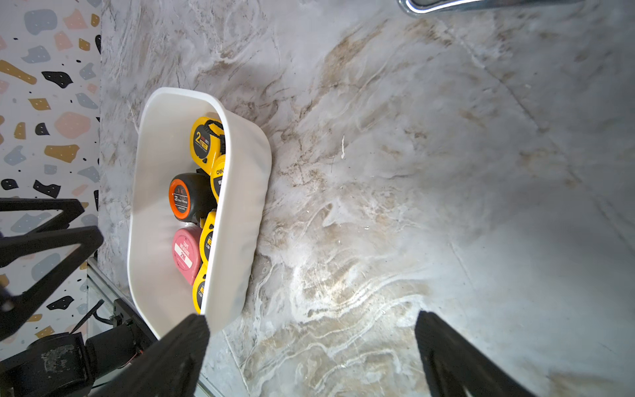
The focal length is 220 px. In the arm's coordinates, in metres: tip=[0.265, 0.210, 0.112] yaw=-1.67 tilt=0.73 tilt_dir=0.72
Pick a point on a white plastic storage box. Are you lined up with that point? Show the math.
White plastic storage box: at (159, 288)
Spot straight below the gripper: (381, 266)
Offset right in the image ≈ -0.267 m
Offset up in the image ≈ -0.059 m
Image right, in the arm's axes = (cos(yaw), sin(yaw)) = (cos(-1.67), sin(-1.67)) = (-0.099, -0.995)
Image up, in the arm's axes = (-sin(yaw), cos(yaw)) = (0.995, -0.099)
Move = offset right × image right + offset up × image up = -0.267 × (-0.099, -0.995) + (-0.059) × (0.995, -0.099) = (-0.032, 0.272) m
Goal = tip + move = (0.265, 0.210) + (-0.032, 0.272) = (0.233, 0.482) m
Length of the move = √((-0.032)² + 0.272²) = 0.274 m
Lined up (within 0.02 m)? 0.274 ≥ 0.02, so no
